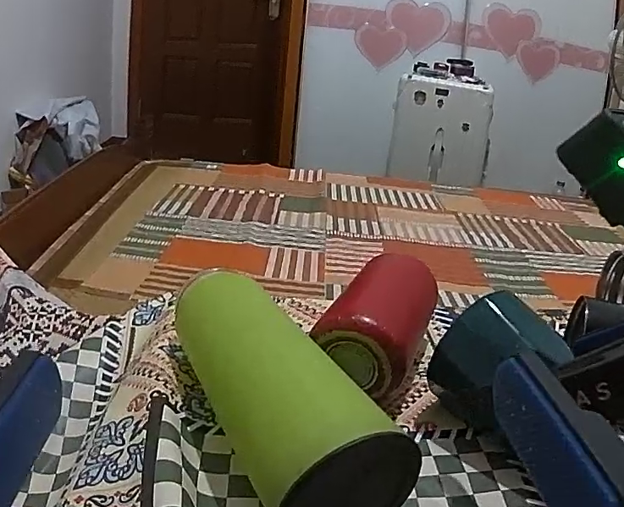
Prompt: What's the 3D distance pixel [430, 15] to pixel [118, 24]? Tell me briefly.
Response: 1.67 m

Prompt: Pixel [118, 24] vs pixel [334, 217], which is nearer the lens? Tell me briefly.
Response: Closer: pixel [334, 217]

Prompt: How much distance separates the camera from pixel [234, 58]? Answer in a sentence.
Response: It's 2.61 m away.

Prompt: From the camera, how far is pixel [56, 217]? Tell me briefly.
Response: 0.85 m, roughly.

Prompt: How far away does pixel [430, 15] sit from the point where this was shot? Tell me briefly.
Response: Close to 2.00 m.

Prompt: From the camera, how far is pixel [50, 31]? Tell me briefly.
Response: About 1.80 m.

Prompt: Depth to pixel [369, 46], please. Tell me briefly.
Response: Close to 2.06 m.

